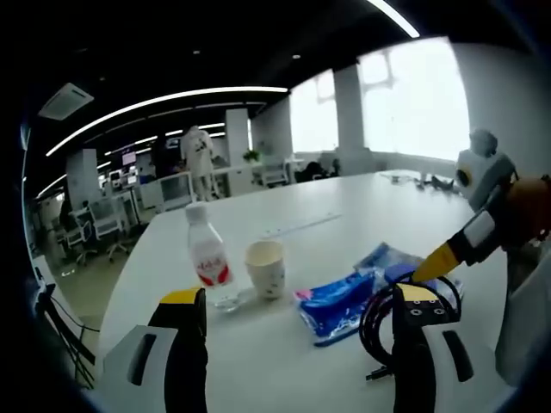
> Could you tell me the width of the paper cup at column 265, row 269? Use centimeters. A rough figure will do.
6
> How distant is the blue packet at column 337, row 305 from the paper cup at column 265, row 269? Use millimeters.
115
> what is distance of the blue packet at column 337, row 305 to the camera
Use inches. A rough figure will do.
9
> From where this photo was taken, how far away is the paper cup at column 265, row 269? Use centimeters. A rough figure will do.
25
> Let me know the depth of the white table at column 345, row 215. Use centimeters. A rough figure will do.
61
